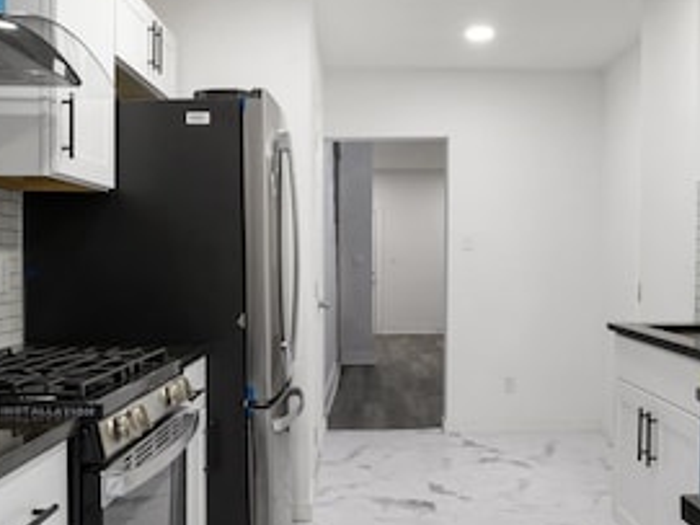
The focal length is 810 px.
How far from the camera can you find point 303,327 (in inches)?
149

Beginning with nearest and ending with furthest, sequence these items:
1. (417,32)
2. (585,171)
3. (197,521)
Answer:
(197,521), (417,32), (585,171)

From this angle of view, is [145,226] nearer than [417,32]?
Yes

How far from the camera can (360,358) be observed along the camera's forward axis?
8864 millimetres

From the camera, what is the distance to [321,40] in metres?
4.88

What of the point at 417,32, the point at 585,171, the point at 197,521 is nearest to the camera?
the point at 197,521

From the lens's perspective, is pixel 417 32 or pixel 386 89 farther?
pixel 386 89

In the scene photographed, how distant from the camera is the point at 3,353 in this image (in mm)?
2283

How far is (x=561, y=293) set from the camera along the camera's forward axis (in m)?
5.60

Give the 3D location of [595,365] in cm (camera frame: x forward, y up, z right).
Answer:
(559, -72, 172)

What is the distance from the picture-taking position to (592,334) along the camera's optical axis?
558 cm

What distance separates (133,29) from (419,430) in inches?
140

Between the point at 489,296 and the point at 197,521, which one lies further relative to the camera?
the point at 489,296

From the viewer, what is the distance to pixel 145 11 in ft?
10.3

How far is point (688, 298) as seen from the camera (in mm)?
3412

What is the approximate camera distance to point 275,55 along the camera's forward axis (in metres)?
3.78

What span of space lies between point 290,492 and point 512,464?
200cm

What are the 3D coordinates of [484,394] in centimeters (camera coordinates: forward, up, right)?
(558, -92, 94)

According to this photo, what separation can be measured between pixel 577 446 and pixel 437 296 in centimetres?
579

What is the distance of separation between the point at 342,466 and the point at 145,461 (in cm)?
297

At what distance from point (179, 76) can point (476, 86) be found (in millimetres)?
2486

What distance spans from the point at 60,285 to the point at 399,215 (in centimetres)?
809

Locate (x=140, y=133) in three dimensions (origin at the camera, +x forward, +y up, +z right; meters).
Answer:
(2.74, 0.43, -0.70)
